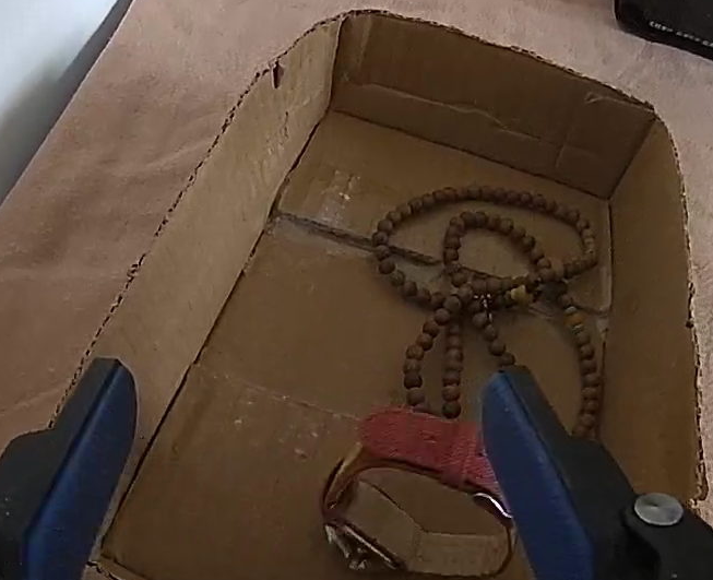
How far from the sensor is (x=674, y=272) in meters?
0.23

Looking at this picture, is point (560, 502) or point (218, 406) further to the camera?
point (218, 406)

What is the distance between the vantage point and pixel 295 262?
27.6 cm

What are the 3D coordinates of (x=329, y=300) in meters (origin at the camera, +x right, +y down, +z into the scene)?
(-0.011, 0.004, 0.268)

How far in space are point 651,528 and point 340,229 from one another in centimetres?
22.4

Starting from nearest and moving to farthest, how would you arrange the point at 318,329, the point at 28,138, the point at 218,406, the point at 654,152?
the point at 218,406 → the point at 318,329 → the point at 654,152 → the point at 28,138

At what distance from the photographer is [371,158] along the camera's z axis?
316 millimetres

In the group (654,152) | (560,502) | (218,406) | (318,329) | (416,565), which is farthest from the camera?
(654,152)

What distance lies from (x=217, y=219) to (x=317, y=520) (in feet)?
0.37

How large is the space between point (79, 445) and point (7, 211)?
224 mm

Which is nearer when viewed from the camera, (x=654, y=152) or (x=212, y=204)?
(x=212, y=204)

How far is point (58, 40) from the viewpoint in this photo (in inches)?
13.05

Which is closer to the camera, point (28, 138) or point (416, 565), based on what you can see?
point (416, 565)

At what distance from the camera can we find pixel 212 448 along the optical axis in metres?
0.22

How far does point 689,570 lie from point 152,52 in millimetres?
371

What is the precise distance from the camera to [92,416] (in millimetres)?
97

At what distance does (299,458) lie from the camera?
0.23 metres

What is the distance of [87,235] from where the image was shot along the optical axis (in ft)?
0.90

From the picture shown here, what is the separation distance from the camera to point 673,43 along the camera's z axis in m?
0.45

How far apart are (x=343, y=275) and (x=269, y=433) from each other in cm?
7.6

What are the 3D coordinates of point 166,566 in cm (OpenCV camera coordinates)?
(-5.9, 9.0, 19.8)

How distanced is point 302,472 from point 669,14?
0.42 m

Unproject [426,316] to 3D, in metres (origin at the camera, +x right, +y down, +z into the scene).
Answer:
(0.028, 0.011, 0.268)
